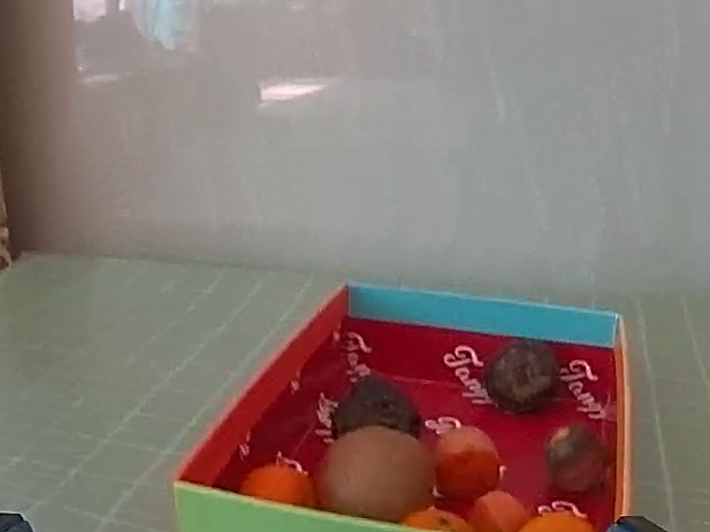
To slide the dark fruit at (524, 375) to the horizontal centre of the photo, which way should it move, right or left?
Options: right | left
Answer: left
Turning the image 90 degrees clockwise, in which half would the dark fruit at (524, 375) land, bottom or top?
Options: bottom | top
Answer: bottom
